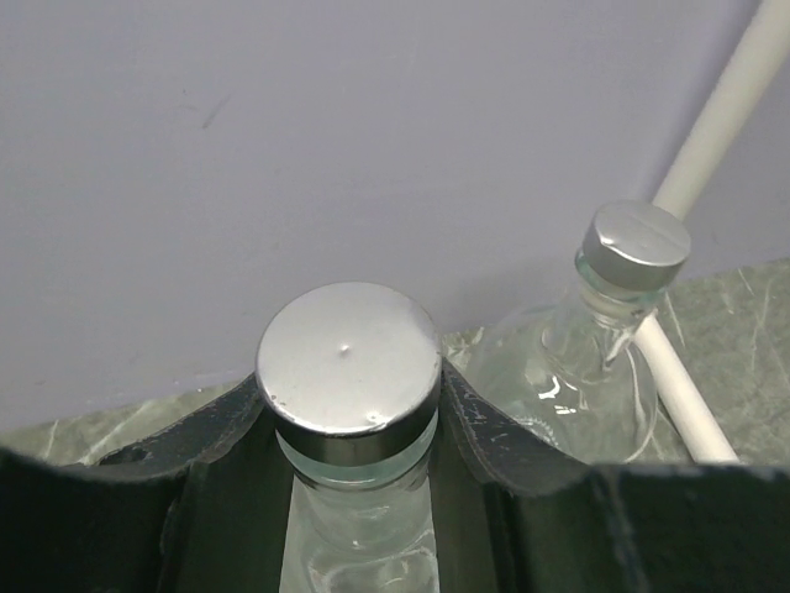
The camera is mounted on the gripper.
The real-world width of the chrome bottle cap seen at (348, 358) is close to 0.031 metres.
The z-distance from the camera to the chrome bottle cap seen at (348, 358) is 0.088 metres.
